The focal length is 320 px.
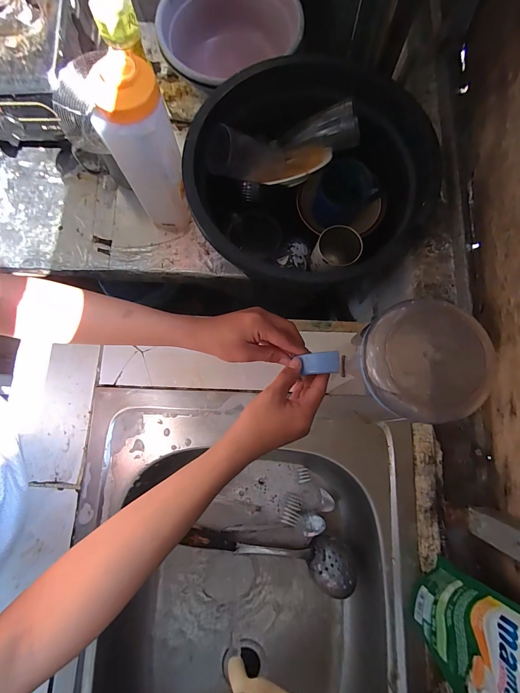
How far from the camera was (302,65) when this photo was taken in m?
0.566

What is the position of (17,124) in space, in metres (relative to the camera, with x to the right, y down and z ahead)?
(-0.512, -0.469, 0.670)

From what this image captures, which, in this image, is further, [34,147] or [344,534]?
[34,147]

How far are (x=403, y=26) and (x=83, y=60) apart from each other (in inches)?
22.44

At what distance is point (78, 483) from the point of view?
442mm

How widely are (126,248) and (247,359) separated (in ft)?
1.570

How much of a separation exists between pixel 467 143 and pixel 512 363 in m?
0.381

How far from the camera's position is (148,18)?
84.8 centimetres

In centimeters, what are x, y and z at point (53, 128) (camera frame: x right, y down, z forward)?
(-44.1, -46.6, 67.7)

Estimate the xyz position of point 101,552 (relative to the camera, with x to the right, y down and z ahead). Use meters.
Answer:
(-0.146, 0.190, 0.292)

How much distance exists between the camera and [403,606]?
415mm

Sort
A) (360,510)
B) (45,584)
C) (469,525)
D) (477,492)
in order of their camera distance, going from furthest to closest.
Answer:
1. (360,510)
2. (477,492)
3. (469,525)
4. (45,584)

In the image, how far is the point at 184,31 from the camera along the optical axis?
747 millimetres

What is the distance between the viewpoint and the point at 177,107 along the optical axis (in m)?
0.769

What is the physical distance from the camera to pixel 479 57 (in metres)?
0.522

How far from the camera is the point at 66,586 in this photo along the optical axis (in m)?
0.272

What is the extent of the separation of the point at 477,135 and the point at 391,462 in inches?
20.55

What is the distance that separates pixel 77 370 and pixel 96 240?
1.203 ft

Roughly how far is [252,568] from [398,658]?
0.734ft

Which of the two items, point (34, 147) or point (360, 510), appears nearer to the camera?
point (360, 510)

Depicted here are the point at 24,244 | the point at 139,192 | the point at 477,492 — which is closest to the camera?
the point at 477,492

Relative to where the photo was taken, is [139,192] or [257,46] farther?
[257,46]

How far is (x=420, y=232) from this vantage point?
1.634ft
